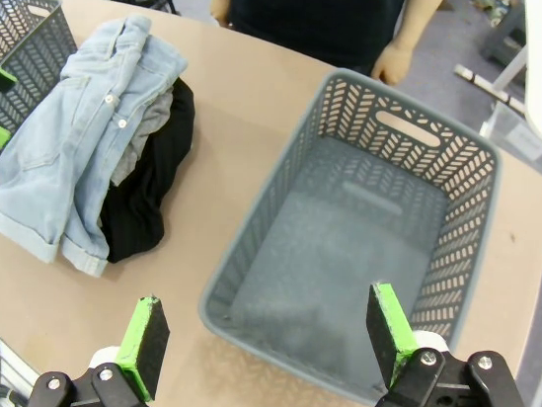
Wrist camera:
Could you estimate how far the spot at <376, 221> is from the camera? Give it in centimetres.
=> 44.0 cm
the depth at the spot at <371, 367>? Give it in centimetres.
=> 37.6 cm
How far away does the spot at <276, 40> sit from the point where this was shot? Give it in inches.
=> 25.4 in
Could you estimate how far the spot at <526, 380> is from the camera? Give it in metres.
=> 1.116 m
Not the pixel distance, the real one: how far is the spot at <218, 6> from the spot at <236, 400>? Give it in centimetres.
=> 74.8 cm
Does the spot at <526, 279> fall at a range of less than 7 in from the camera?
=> no
